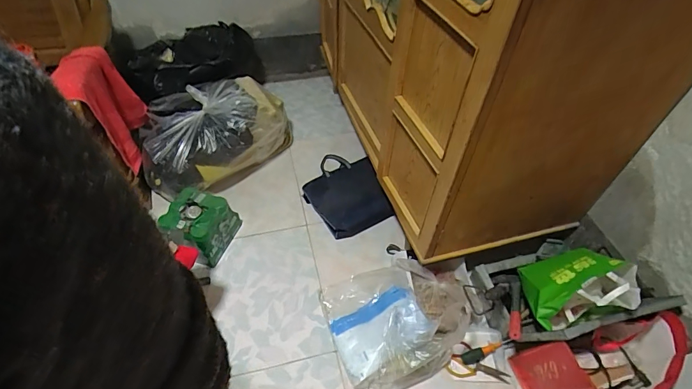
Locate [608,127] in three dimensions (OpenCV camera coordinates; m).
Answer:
(0.624, -0.160, 0.926)

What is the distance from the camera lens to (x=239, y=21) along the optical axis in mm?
1881

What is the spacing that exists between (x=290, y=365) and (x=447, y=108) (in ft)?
2.805

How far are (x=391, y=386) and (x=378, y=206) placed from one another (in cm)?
62.1

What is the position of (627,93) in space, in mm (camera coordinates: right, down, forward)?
(629, -226, 868)

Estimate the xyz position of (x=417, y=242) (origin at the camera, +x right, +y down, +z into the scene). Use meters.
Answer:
(0.223, 0.151, 1.217)

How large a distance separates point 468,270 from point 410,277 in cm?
24.4

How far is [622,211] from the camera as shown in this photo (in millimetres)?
1136

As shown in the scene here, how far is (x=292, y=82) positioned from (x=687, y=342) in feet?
5.816

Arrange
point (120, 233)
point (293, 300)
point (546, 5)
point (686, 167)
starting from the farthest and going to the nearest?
1. point (293, 300)
2. point (686, 167)
3. point (546, 5)
4. point (120, 233)

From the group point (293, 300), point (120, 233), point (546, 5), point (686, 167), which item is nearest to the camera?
point (120, 233)

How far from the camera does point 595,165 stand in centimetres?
101.9

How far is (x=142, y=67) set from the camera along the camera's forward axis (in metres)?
1.558

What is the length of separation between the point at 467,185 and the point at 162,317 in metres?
0.856

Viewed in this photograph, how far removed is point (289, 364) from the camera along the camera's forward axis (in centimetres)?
115.6

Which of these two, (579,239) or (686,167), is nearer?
(686,167)

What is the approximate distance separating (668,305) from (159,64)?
184.8cm

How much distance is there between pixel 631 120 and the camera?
3.029 ft

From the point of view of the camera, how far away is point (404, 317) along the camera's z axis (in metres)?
1.173

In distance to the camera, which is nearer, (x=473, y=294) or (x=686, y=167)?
(x=686, y=167)

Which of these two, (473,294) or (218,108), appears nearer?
(473,294)

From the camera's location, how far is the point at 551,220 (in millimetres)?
1202

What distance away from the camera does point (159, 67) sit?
1.557 meters
